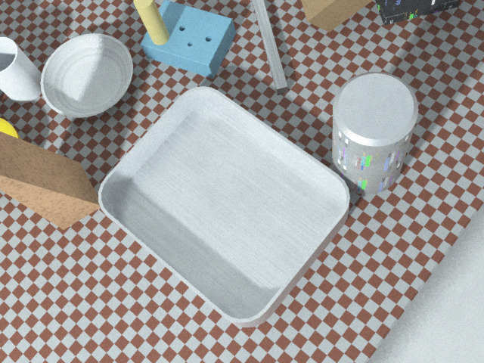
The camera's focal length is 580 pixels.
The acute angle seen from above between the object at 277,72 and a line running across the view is 78 degrees.
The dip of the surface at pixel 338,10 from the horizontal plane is 90 degrees.
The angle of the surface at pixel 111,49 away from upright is 45 degrees.
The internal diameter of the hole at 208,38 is 0.7 centimetres.
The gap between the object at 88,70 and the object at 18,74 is 0.7 centimetres.
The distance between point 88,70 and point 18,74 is 7.5 centimetres.
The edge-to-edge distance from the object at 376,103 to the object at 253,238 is 0.4 centimetres.
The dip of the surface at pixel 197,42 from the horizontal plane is 0 degrees.
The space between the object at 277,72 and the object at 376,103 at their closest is 7.9 centimetres.
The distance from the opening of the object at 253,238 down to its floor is 3.4 centimetres.
